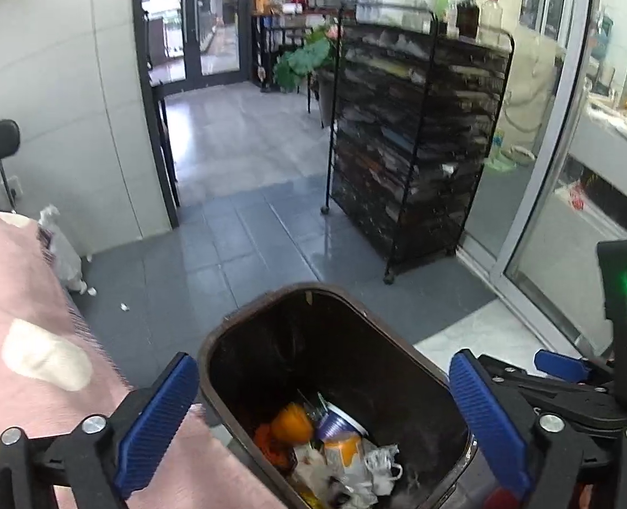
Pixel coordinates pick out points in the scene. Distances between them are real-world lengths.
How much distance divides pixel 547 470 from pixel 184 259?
1.33 m

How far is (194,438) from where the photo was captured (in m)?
0.15

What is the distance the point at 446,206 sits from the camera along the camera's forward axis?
1075 millimetres

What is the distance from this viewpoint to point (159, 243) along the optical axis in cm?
132.1

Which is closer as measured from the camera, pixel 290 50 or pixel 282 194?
pixel 282 194

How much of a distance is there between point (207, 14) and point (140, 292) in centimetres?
374.2

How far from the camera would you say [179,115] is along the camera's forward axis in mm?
3025

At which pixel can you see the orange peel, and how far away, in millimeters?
(291,424), 519 millimeters

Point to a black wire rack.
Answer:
(412, 140)

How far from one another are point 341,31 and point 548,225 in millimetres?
963

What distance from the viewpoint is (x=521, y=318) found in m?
1.04

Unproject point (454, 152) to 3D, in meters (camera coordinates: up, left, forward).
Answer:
(0.308, -0.421, 0.923)

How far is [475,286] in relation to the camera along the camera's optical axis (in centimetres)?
116.9

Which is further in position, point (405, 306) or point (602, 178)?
point (405, 306)

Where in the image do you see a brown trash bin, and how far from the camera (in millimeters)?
[322,291], 433 millimeters

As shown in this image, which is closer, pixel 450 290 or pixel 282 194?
pixel 450 290

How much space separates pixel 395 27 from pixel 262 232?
927 mm

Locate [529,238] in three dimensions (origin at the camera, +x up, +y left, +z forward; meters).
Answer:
(0.060, -0.737, 0.989)

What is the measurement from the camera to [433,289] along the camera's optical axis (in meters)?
1.15

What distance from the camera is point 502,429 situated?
0.07m
